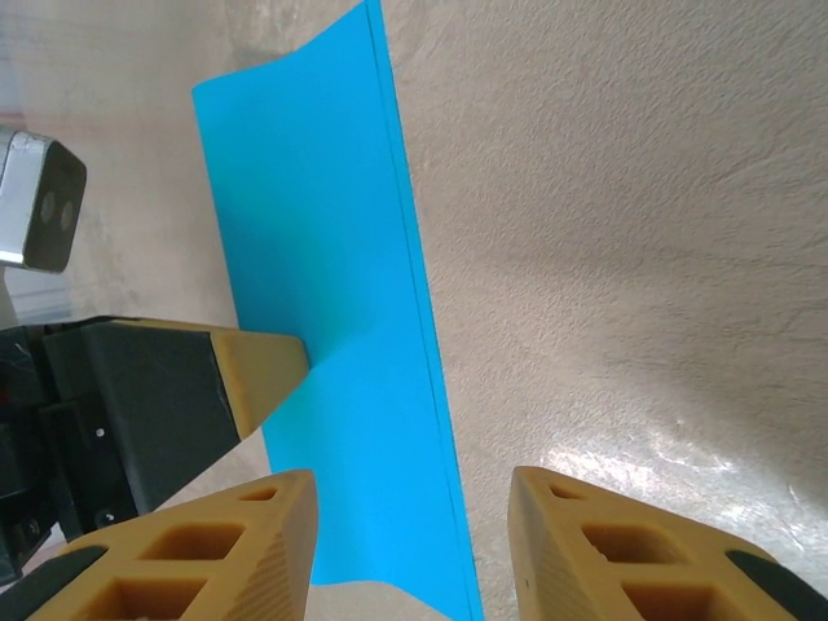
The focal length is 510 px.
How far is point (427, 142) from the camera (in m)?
0.14
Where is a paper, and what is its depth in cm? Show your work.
Position in the image: (303, 135)
Edge pixels: (288, 57), (376, 580)
Apparent size = √((376 - 288)² + (580 - 57)²) = 530 px
Physical size ≈ 19.2 cm
Depth = focal length × physical size / apparent size = 510 × 19.2 / 530 = 18.5 cm
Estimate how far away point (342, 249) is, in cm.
17.0
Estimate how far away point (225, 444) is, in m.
0.16
